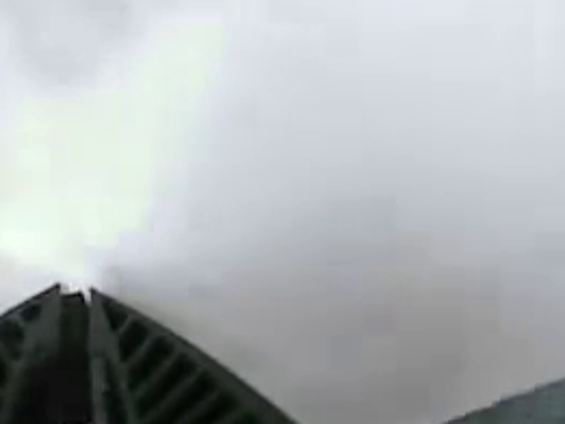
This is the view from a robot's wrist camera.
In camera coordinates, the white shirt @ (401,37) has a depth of 13 cm.
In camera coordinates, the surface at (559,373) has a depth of 16 cm.
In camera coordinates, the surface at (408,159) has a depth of 14 cm.
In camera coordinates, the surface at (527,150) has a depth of 14 cm.
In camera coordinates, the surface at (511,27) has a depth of 13 cm.
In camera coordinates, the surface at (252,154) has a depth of 14 cm.
